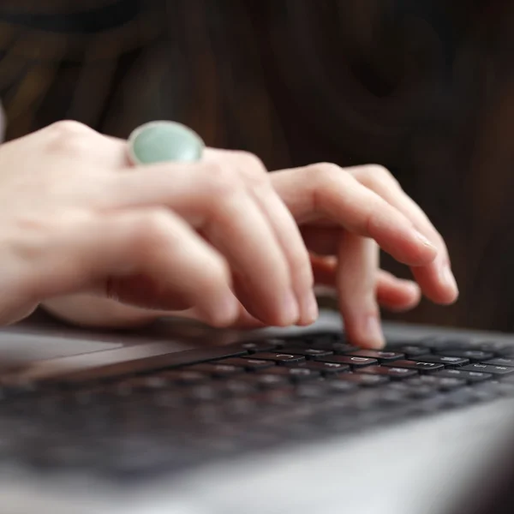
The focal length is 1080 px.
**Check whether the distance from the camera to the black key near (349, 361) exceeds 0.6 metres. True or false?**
false

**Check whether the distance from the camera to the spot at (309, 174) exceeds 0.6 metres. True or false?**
false

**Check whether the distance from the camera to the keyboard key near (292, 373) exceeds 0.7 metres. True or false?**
false

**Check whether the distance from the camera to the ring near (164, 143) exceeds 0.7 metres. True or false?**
false

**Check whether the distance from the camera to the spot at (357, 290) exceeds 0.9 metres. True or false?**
false

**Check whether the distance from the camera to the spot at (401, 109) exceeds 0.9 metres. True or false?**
false

